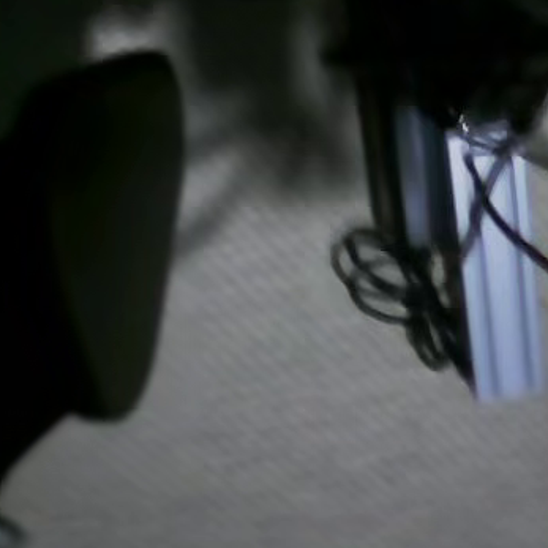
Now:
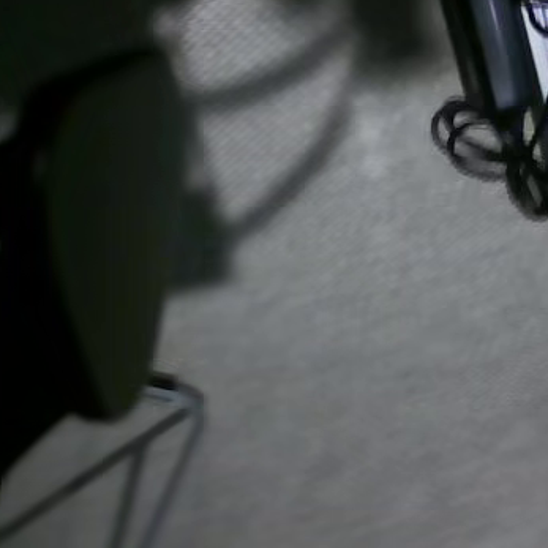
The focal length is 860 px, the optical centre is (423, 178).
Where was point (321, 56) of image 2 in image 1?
[216, 154]
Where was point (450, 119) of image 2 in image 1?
[355, 249]
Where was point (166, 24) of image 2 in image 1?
hidden
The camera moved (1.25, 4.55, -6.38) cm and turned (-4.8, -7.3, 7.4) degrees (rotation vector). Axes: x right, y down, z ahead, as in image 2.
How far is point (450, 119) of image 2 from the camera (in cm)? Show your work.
Match in image 1: (355, 249)
Lens distortion: small
Without the rotation = (355, 249) rotated by (4.8, 7.3, -7.4) degrees = (470, 178)
Disparity in y = 178 − 119 = 59 px
Pixels from centre = 178 − 178 = 0 px
Depth = (focal length × move down − pixels from centre × move ahead) / disparity = (860 × 4.55 − 0 × (-6.38)) / 59 = (3913 − 0) / 59 = 3913 / 59 = 66.3 cm
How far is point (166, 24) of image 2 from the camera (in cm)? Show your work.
Match in image 1: hidden, so can't triangulate
Depth by eye ≈ 61.0 cm
